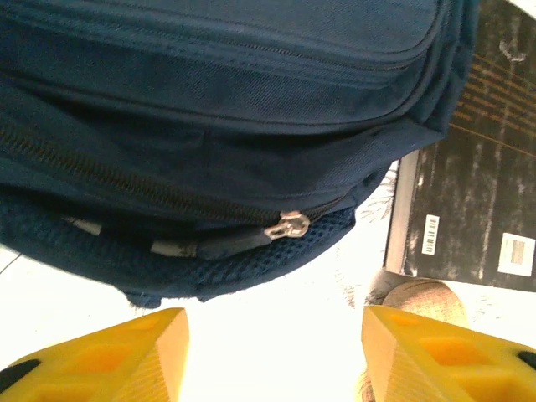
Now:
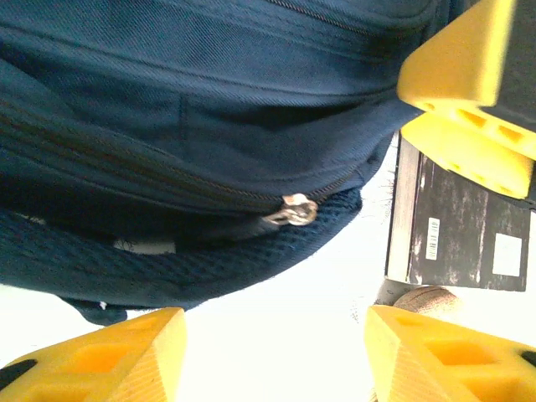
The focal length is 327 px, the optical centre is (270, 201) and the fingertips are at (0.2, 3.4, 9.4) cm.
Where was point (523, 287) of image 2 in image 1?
[534, 288]
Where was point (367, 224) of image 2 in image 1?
[366, 218]
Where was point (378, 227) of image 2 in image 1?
[378, 222]
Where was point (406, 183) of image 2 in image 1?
[405, 182]
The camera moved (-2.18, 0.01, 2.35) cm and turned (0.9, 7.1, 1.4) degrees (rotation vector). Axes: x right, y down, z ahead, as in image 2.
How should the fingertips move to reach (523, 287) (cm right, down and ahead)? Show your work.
Same point in image 1: (534, 288)
Lens distortion: small
With the camera's turn undone = (534, 288) rotated by (-0.9, -7.1, -1.4) degrees = (476, 280)
Parallax in x = 476 − 523 = -47 px
Pixels from centre = 476 − 270 = 206 px
Depth = (focal length × move right − pixels from centre × move ahead) / parallax = (327 × (-2.18) − 206 × 2.35) / (-47) = (-712.86 − 484.1) / (-47) = -1196.96 / (-47) = 25.5 cm
Right of the camera ≈ 19.9 cm
Down from the camera ≈ 6.8 cm
Offset = (right, down, depth) − fingertips = (19.9, 6.8, 25.5) − (0.2, 3.4, 9.4) = (19.7, 3.4, 16.1) cm
Between the fingers? no
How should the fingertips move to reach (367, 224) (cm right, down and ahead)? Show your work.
Same point in image 1: (366, 218)
Lens distortion: small
With the camera's turn undone = (366, 218) rotated by (-0.9, -7.1, -1.4) degrees = (324, 221)
Parallax in x = 324 − 367 = -43 px
Pixels from centre = 324 − 270 = 54 px
Depth = (focal length × move right − pixels from centre × move ahead) / parallax = (327 × (-2.18) − 54 × 2.35) / (-43) = (-712.86 − 126.9) / (-43) = -839.76 / (-43) = 19.5 cm
Right of the camera = (x − centre x) × depth / focal length = (367 − 270) × 19.5 / 327 = 5.8 cm
Down from the camera = (y − centre y) × depth / focal length = (224 − 201) × 19.5 / 327 = 1.4 cm
Offset = (right, down, depth) − fingertips = (5.8, 1.4, 19.5) − (0.2, 3.4, 9.4) = (5.6, -2.0, 10.1) cm
Between the fingers? no
